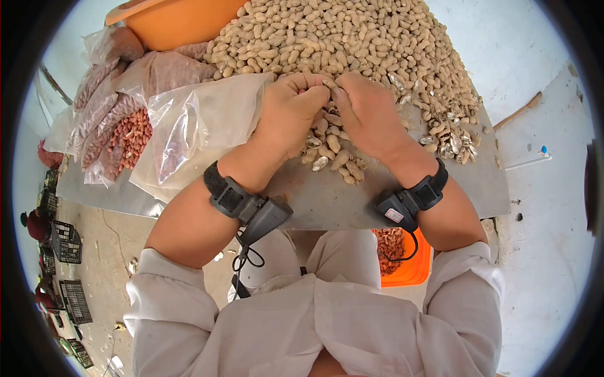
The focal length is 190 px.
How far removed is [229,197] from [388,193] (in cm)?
19.0

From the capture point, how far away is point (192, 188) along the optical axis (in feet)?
0.62

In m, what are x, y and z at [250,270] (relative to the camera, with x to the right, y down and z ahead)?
(-0.146, 0.218, 0.463)

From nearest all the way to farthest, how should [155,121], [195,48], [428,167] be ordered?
1. [428,167]
2. [155,121]
3. [195,48]

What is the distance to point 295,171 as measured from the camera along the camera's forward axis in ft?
0.91

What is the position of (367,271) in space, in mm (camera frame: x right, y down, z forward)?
(167, 227, 471)

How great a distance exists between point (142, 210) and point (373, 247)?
22.83 inches

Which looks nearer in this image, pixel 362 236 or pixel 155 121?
pixel 155 121

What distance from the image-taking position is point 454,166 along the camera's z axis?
0.30 meters

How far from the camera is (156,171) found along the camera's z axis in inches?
9.73

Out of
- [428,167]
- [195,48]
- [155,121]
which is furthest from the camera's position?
[195,48]

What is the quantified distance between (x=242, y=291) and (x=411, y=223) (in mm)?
427

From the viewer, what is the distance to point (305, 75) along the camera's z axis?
20.2cm

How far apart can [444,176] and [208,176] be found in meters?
0.28

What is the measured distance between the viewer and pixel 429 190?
0.20 m

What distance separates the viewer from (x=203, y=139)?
207mm

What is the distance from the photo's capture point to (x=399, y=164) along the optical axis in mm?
201

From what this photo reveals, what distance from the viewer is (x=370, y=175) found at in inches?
10.91

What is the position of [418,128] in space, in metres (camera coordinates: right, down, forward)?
(0.216, -0.114, 0.313)

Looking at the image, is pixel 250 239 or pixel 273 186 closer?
pixel 250 239

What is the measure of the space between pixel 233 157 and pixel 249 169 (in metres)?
0.02

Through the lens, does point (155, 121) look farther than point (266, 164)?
Yes

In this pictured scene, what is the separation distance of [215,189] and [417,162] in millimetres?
227
